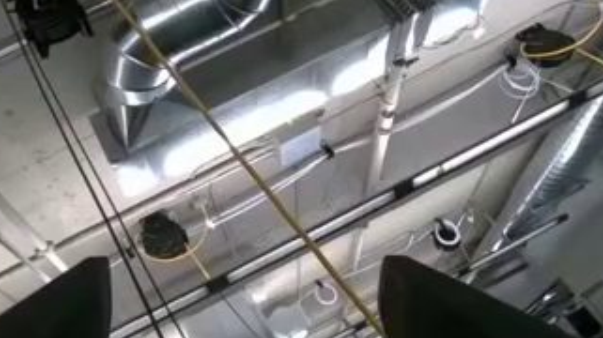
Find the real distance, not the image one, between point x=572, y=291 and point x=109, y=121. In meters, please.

Around 5.56m.

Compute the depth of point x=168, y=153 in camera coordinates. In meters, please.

Around 2.46m.

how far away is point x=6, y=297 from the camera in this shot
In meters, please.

Around 3.44m.

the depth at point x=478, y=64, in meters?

Around 4.07m.

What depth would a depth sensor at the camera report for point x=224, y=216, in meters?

Around 4.07m.

